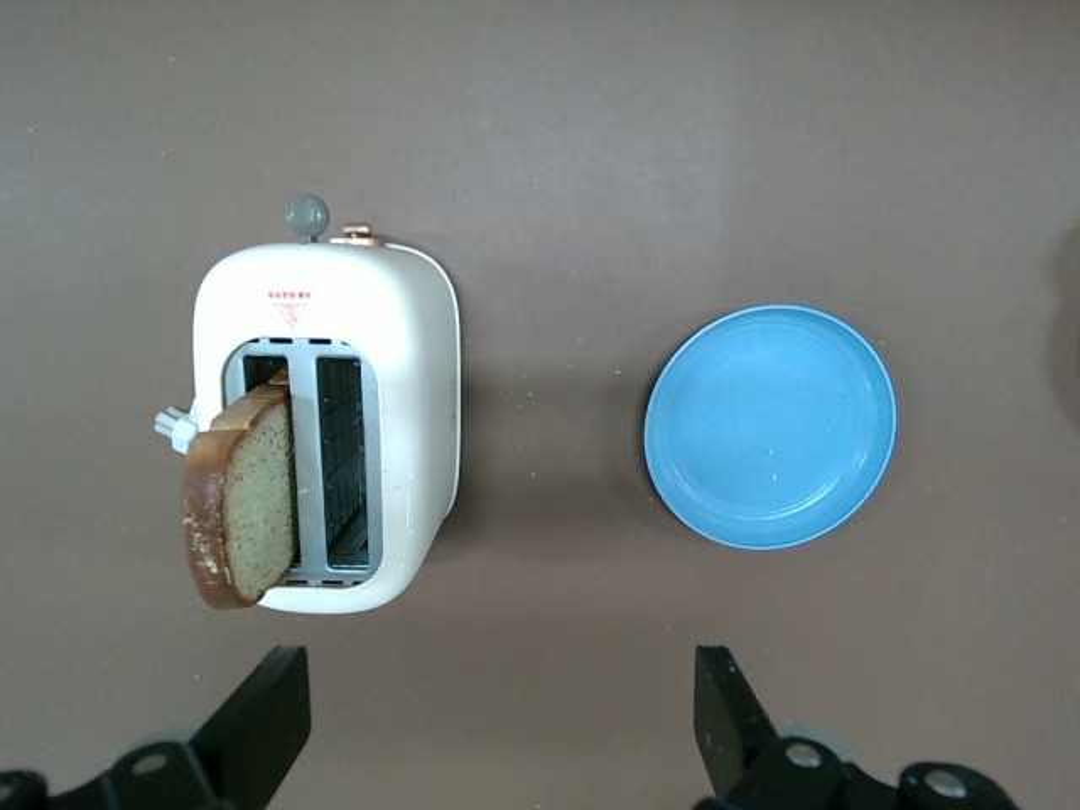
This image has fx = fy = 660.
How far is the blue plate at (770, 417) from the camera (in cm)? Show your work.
True span ≈ 19.7 cm
Edge pixels: (645, 427), (895, 427)
Span in the image = 895 - 645 = 250 px
Distance = focal length * true span / span in the image = 660 * 19.7 / 250 = 52.0 cm
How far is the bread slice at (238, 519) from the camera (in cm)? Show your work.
True span ≈ 10.5 cm
Edge pixels: (235, 401), (241, 606)
Span in the image = sqrt((241 - 235)^2 + (606 - 401)^2) = 205 px
Distance = focal length * true span / span in the image = 660 * 10.5 / 205 = 33.8 cm
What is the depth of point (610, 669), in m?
0.587
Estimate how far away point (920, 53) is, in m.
0.473
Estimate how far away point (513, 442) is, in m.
0.541
